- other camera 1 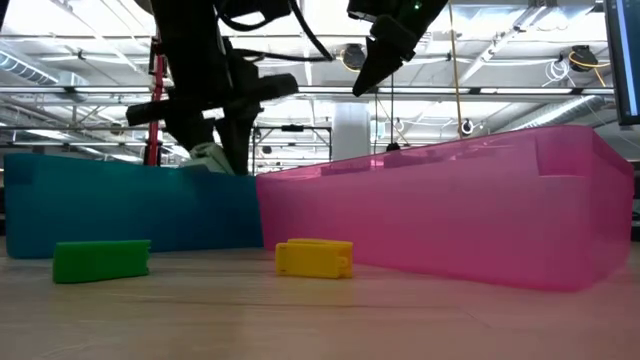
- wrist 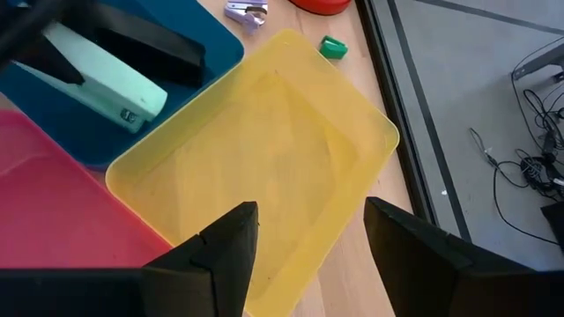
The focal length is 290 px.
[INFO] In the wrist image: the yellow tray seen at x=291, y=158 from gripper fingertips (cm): 23.9
